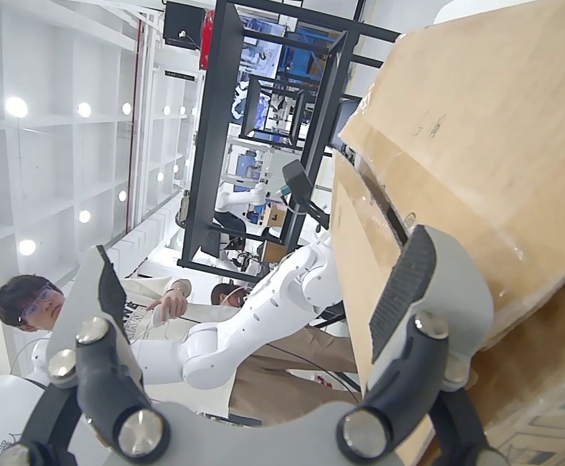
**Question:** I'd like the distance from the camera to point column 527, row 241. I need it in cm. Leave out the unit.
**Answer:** 9.7

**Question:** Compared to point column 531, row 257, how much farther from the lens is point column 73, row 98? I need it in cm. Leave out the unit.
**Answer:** 448.2

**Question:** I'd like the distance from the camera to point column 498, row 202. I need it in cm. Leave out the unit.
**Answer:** 10.7

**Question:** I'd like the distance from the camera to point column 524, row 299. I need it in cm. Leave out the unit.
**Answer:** 9.3

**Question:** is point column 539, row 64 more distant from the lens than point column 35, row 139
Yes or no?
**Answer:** no

